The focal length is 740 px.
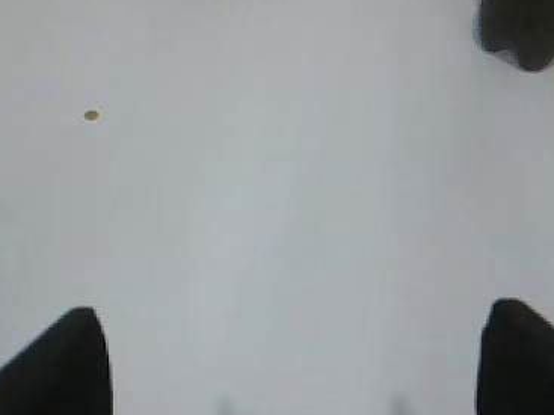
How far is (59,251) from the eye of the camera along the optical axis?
1.067 feet

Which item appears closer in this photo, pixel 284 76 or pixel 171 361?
pixel 171 361

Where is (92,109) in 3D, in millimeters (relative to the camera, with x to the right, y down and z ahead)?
(-92, -49, 377)

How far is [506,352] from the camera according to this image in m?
0.105

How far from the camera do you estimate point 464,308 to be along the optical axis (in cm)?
30.0

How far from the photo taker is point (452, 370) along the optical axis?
285 mm

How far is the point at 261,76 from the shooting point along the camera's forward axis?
1.267 ft

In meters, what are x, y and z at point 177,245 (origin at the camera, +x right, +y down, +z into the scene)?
(-0.043, 0.016, 0.325)

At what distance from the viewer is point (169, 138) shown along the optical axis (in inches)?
14.29

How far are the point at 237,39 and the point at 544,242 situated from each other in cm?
19.3

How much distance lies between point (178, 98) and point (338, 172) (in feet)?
0.309

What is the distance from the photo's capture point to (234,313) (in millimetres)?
304

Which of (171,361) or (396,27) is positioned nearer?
(171,361)

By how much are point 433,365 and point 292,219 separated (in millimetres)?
90

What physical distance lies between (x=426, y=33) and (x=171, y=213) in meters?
0.174

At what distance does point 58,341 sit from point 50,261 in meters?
0.227

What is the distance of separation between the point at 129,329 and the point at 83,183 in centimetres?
8.2

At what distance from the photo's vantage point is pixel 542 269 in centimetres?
31.0

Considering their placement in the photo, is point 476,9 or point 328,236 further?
point 476,9

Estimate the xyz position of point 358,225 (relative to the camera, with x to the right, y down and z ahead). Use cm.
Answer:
(3.6, 0.8, 32.7)

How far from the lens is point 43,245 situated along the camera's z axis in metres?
0.328
